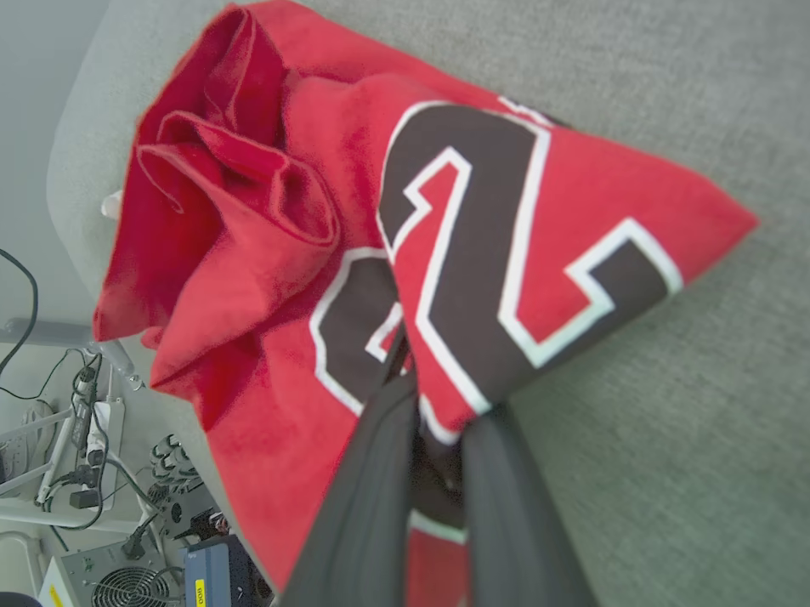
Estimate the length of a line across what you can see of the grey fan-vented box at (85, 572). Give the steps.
Real size ≈ 17.6 cm
Endpoints: (47, 572), (157, 572)
Apparent size = 157 - 47 = 110 px
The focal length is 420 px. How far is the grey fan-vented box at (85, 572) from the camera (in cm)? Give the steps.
Distance = focal length × real size / apparent size = 420 × 17.6 / 110 = 67.2 cm
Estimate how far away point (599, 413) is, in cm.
10.7
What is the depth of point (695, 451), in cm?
9.5
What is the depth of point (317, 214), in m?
0.139
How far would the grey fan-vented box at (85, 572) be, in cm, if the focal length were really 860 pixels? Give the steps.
Distance = focal length × real size / apparent size = 860 × 17.6 / 110 = 137.6 cm
